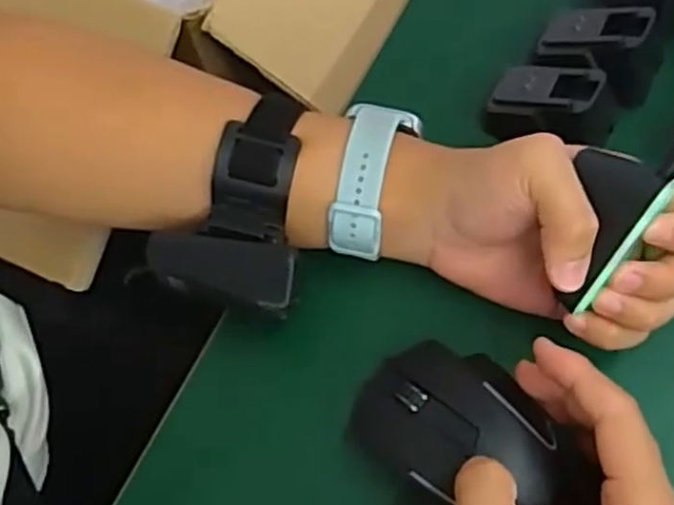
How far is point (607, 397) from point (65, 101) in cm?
28.0

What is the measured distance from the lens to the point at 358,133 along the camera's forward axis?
1.165 ft

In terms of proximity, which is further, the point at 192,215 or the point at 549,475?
the point at 192,215

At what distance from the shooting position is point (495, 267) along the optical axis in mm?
343

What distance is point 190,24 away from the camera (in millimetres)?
457

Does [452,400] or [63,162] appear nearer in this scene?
[452,400]

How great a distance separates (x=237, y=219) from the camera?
35.6cm

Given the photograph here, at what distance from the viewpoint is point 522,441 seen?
301 mm

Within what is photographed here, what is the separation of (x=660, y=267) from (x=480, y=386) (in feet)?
0.306

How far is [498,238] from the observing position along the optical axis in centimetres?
32.3

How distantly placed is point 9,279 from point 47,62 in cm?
19.8

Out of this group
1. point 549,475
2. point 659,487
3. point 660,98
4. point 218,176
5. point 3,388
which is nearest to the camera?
point 659,487

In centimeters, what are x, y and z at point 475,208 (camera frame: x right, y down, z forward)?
(6.2, -1.9, 31.6)

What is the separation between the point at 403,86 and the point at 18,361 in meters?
0.304

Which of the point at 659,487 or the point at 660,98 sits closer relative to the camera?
the point at 659,487

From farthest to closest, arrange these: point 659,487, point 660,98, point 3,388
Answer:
point 3,388, point 660,98, point 659,487

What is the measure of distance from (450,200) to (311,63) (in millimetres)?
180

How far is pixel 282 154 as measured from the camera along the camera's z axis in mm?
347

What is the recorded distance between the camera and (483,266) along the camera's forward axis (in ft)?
1.129

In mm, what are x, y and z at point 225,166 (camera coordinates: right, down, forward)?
(-48, -38, 345)

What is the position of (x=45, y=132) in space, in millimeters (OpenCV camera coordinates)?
(-135, -55, 374)

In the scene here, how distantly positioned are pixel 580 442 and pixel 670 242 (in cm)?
9.9

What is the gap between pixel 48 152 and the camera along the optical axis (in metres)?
0.375
